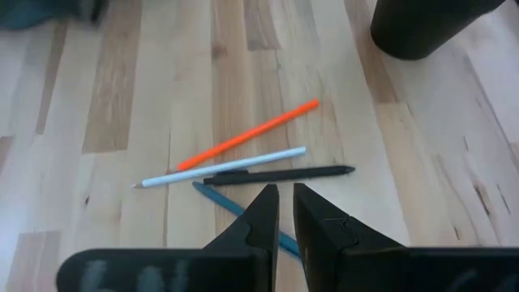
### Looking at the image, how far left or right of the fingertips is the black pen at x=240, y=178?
0.030 m left.

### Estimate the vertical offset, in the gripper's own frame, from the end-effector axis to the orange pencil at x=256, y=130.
0.024 m down.

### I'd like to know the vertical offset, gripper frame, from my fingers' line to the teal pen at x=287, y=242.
0.104 m down.

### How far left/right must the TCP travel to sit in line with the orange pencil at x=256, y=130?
0.015 m left.

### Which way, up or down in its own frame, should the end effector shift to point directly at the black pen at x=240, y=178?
Down.

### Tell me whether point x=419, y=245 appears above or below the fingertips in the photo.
Below.

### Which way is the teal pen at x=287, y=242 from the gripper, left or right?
Right.

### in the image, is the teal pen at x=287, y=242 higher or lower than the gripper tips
Lower.

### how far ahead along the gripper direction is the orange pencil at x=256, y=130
Approx. 0.166 m.

